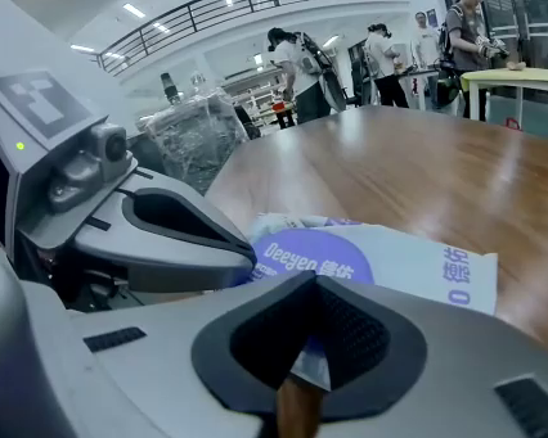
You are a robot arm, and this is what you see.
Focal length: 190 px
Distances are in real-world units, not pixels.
Pixel column 228, row 315 lies at a distance from pixel column 304, row 25 of about 4.785 m.
Pixel column 432, row 224 lies at a distance from pixel column 183, row 135 of about 1.178 m.
The camera depth at pixel column 228, row 315 is 0.079 m.
From the lens, pixel column 304, row 25 is about 2.733 m away.
